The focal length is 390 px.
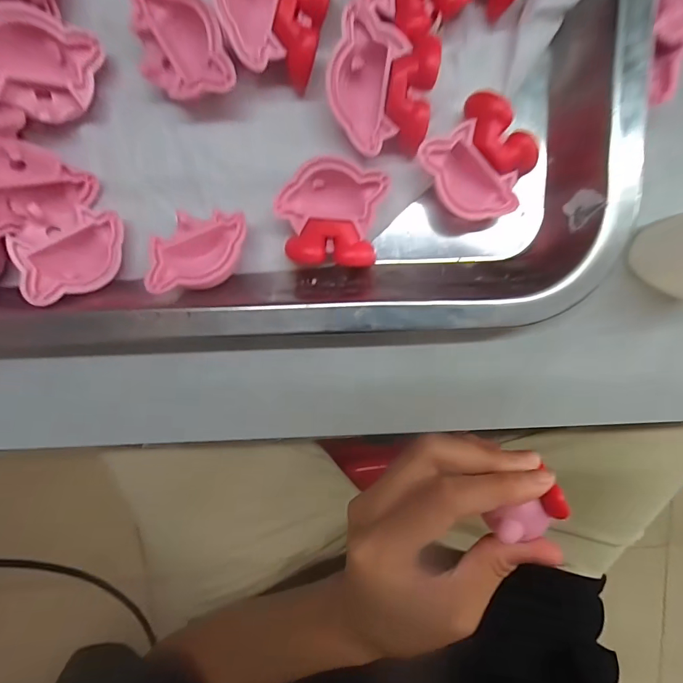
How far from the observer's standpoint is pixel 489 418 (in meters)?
0.158

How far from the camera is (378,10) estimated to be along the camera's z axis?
0.429ft

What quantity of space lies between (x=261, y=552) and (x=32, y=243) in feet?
0.899

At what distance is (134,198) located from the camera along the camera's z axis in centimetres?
15.1

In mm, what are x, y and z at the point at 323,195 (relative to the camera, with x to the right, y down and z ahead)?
(-5, -50, 141)

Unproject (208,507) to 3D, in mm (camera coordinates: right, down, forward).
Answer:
(-103, 131, 308)

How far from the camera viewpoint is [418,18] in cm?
12.9

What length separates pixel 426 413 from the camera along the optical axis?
159 millimetres

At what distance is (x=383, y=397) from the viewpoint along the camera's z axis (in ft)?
0.517

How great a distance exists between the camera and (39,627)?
1468 millimetres

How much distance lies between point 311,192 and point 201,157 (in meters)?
0.043

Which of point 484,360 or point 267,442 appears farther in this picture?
point 267,442

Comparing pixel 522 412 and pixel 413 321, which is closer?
pixel 413 321

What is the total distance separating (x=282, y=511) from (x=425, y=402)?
0.221m

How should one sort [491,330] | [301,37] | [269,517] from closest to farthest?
[301,37] < [491,330] < [269,517]

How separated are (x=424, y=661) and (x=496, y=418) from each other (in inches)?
15.68

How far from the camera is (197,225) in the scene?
0.145 metres

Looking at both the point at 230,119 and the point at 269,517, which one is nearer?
the point at 230,119

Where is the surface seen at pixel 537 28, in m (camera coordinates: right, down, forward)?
(0.066, -0.103, 0.132)

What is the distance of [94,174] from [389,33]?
0.110 metres

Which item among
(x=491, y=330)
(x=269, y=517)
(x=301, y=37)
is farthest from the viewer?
(x=269, y=517)

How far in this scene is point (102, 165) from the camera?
0.494ft

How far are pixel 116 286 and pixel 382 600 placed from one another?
0.160m
